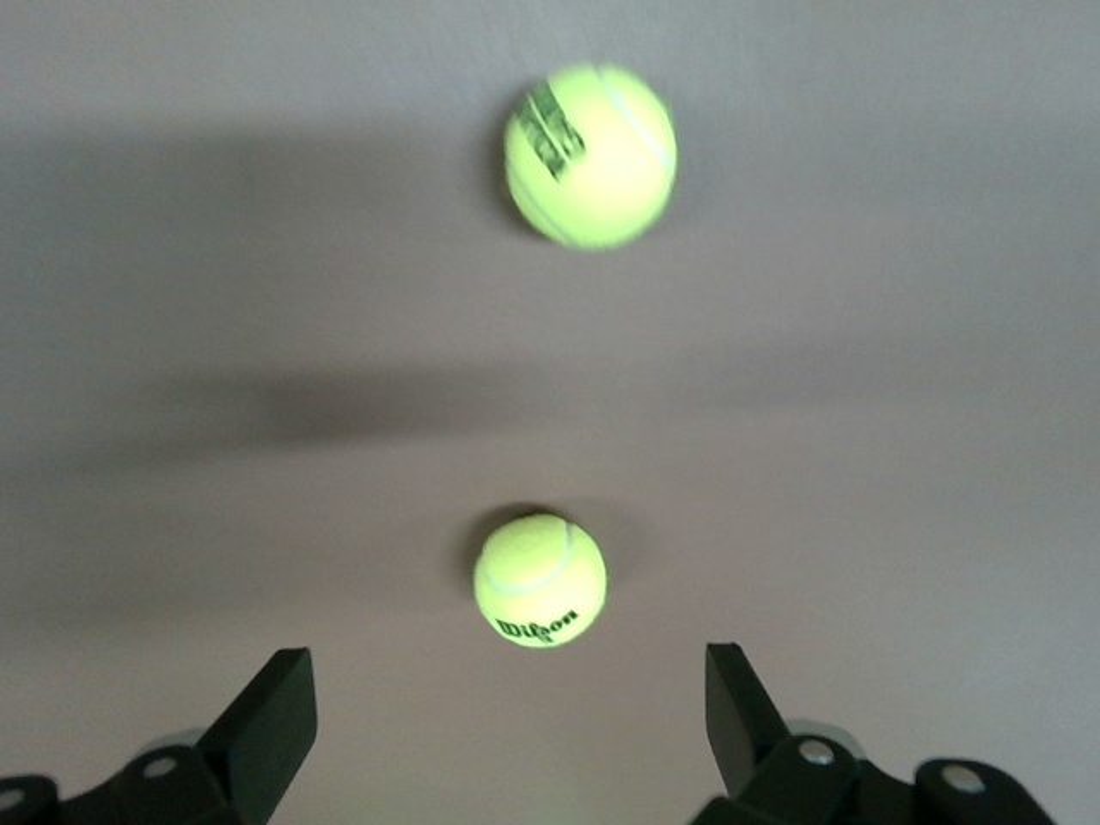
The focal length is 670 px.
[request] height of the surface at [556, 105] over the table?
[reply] Approx. 4.1 centimetres
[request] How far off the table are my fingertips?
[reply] Approx. 18.6 centimetres
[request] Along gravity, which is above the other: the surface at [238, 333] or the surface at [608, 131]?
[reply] The surface at [608, 131]
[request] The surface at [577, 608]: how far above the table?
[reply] Approx. 5.6 centimetres
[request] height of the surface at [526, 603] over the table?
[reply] Approx. 5.5 centimetres
